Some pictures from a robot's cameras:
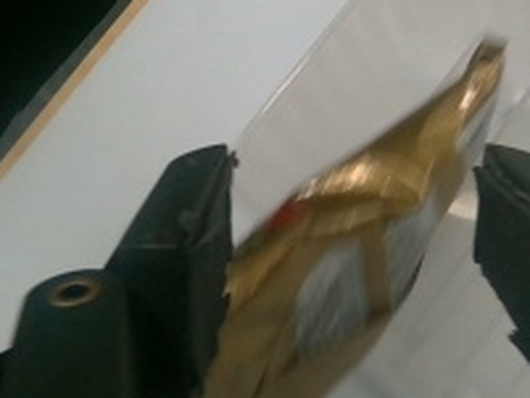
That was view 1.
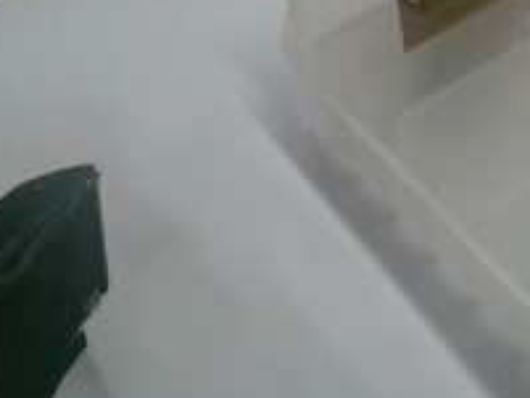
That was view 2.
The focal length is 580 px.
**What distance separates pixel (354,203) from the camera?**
Around 260 mm

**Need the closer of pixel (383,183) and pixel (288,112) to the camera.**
Pixel (383,183)

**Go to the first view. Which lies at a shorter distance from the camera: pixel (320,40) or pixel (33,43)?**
Pixel (320,40)

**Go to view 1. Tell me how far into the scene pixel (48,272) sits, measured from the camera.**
Around 357 mm

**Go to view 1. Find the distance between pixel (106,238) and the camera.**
Around 347 mm

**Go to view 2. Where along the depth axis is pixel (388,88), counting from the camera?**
Around 227 mm

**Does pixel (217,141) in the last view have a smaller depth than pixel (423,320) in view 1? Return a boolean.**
False

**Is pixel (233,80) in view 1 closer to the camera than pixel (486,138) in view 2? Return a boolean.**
False

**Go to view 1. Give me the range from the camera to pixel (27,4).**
Around 415 mm

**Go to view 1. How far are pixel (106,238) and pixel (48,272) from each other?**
Around 43 mm

